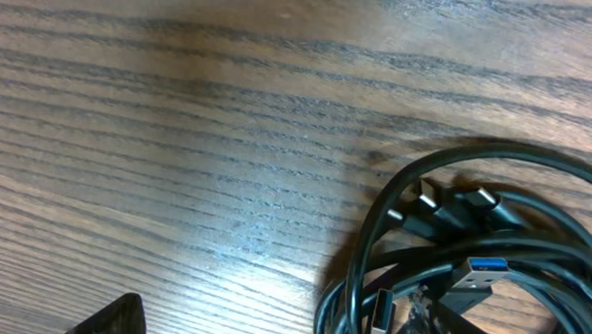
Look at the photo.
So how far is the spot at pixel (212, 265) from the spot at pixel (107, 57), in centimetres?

8.7 centimetres

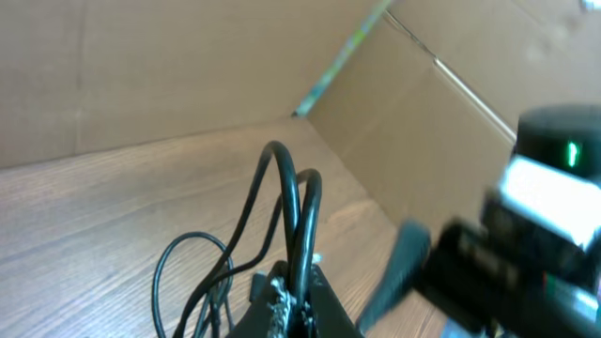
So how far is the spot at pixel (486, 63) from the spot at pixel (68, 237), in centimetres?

96.7 centimetres

